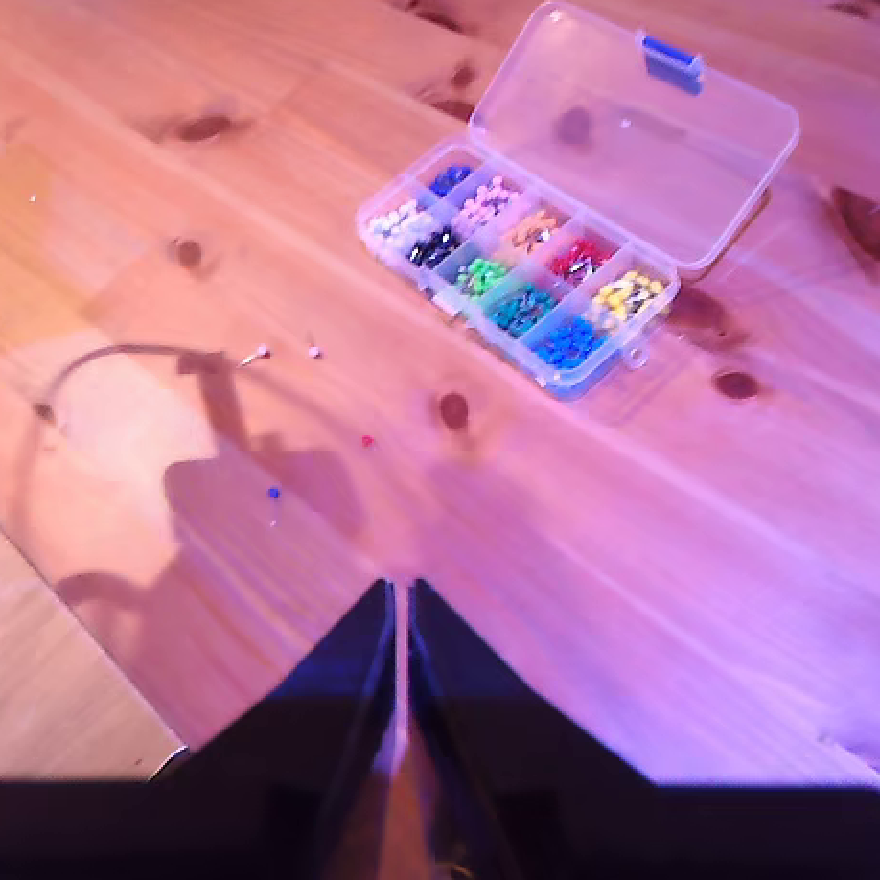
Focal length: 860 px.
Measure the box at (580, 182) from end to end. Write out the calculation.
Physical size ~ 13.2 cm
Opposite edges: (471, 324), (681, 53)
Size in the image = sqrt((681 - 471)**2 + (324 - 53)**2) = 343 px
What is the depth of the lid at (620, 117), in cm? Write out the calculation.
Physical size ~ 12.1 cm
Opposite edges: (510, 50), (756, 199)
Size in the image = sqrt((756 - 510)**2 + (199 - 50)**2) = 288 px
Depth = focal length * physical size / size in the image = 860 * 12.1 / 288 = 36.1 cm
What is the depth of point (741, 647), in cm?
26.8
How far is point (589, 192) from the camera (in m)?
0.370
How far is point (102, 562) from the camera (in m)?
0.334
